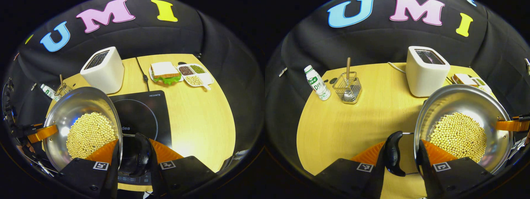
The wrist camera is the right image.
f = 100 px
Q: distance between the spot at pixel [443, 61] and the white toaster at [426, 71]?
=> 9.2 cm
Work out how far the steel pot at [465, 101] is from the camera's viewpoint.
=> 19.9 cm
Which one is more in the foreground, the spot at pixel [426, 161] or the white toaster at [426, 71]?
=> the spot at pixel [426, 161]
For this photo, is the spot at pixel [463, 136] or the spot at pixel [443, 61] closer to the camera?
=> the spot at pixel [463, 136]
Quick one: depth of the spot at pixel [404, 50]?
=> 57.4 cm
